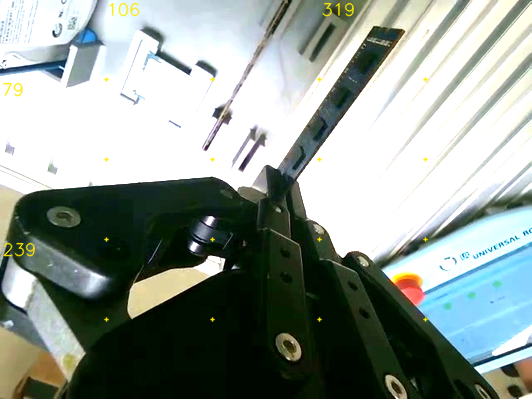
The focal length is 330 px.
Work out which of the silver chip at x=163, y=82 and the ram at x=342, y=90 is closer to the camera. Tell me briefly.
The ram, I think.
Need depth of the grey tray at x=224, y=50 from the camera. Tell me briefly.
Close to 26.0 cm.
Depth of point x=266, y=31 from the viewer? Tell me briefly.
About 25.4 cm.
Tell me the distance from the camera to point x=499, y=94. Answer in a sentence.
Point x=499, y=94 sits about 28.4 cm away.
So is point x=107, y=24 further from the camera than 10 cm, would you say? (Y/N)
Y.
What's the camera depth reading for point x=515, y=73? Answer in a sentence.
I'd estimate 27.6 cm.
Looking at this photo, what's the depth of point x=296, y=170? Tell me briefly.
Roughly 14.3 cm from the viewpoint.
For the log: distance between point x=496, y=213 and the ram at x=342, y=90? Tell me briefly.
About 27.3 cm apart.
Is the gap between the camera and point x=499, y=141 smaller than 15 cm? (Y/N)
N.
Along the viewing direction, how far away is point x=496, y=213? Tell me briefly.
31.7 cm from the camera.
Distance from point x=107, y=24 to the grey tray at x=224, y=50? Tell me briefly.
Approximately 9.1 cm.
